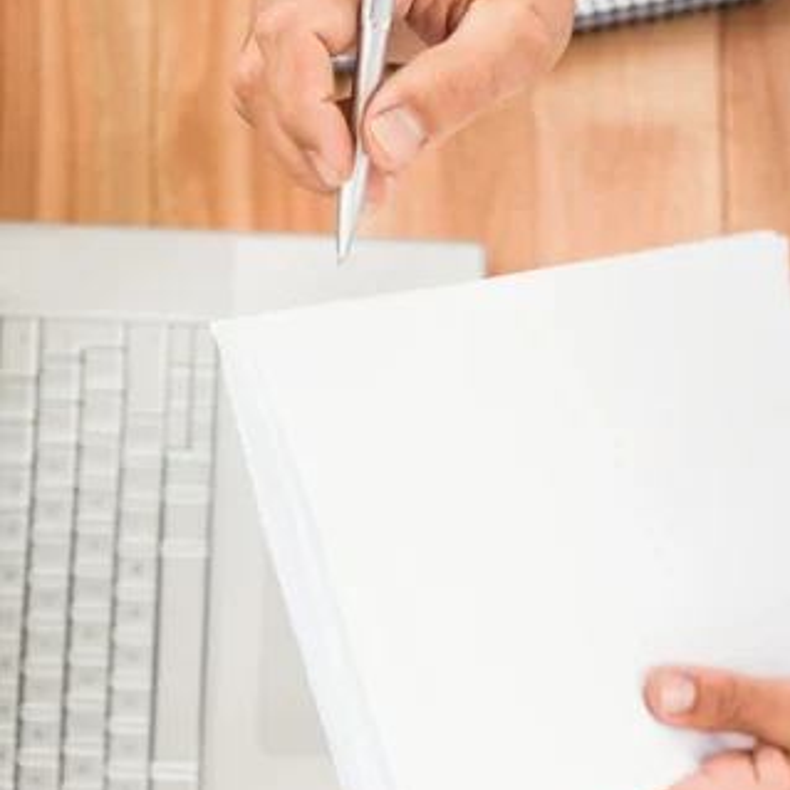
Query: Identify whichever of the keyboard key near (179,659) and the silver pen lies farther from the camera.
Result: the keyboard key
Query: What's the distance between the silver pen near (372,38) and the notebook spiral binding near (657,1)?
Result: roughly 9.0 inches
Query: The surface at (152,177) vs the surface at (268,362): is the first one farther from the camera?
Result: yes
